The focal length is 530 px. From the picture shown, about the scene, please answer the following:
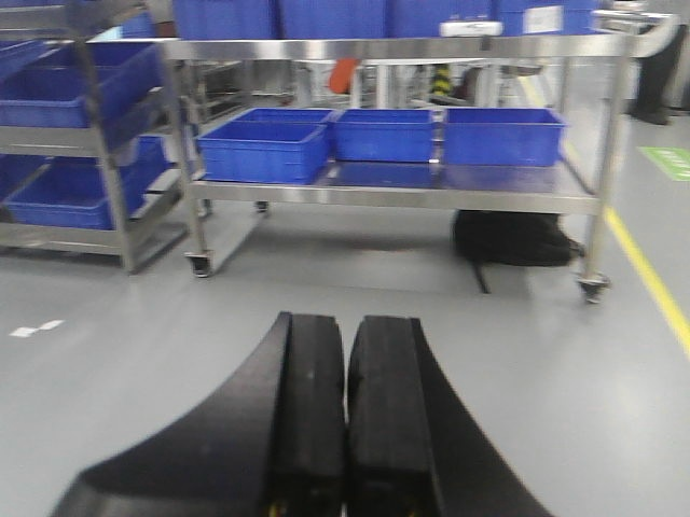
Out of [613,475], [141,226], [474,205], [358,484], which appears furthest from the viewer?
[141,226]

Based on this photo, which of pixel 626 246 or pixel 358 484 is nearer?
pixel 358 484

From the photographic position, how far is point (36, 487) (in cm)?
118.5

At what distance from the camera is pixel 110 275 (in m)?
2.067

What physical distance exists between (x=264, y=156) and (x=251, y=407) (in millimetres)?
1859

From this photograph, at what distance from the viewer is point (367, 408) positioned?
8.6cm

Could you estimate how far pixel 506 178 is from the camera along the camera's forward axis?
1.926 m

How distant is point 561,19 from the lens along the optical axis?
1.689 metres

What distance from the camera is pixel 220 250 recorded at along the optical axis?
2.244 m

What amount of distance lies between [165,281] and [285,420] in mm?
2034

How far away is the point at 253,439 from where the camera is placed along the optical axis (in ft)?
0.242

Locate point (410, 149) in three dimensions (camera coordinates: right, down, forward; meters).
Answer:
(0.307, -0.338, 2.121)

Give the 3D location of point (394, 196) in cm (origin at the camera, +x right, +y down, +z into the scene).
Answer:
(20.9, -12.8, 182.1)

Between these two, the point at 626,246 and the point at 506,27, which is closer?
the point at 506,27

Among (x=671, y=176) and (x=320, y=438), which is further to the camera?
(x=671, y=176)

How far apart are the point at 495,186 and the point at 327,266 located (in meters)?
0.704

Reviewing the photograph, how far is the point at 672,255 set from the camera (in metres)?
2.164

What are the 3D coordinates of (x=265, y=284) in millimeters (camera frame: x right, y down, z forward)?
(-251, 191, 1983)

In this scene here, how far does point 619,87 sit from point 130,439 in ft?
5.456

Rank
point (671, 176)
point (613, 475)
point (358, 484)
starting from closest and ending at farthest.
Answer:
point (358, 484)
point (613, 475)
point (671, 176)

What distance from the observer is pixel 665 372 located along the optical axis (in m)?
1.517

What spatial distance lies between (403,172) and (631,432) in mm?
1105

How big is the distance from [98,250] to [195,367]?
0.846 metres
